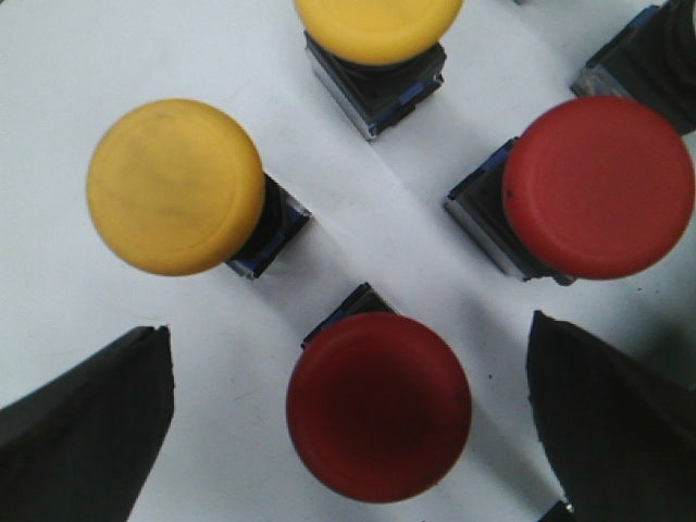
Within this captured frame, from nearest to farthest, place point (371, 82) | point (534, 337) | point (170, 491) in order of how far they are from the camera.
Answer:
point (534, 337)
point (371, 82)
point (170, 491)

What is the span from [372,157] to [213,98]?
60mm

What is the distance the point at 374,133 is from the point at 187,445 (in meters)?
0.12

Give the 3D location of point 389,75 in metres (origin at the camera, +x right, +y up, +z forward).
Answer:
(0.011, 0.045, 0.149)

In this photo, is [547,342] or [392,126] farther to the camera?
[392,126]

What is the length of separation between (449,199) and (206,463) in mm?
121

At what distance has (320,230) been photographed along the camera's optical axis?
187mm

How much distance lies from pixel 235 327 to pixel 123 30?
0.11 metres

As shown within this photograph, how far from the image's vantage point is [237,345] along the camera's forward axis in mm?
185

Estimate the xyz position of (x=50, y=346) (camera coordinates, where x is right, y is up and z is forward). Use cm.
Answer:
(-10.4, -3.8, 18.7)

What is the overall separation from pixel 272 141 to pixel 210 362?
8.0 centimetres

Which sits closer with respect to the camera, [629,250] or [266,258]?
[629,250]

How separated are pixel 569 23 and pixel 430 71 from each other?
6.8 centimetres

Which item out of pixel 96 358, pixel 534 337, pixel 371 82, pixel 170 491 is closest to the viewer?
pixel 96 358

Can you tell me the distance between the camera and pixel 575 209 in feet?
0.36

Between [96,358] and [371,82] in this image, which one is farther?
[371,82]

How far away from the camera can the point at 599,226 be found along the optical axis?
109mm

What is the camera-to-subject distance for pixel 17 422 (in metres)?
0.07

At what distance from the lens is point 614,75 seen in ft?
0.53

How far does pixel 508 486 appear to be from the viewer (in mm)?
180

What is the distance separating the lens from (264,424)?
0.602ft

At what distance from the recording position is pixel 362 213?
0.611 ft

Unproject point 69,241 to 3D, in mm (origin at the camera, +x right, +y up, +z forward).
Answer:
(-98, -2, 189)
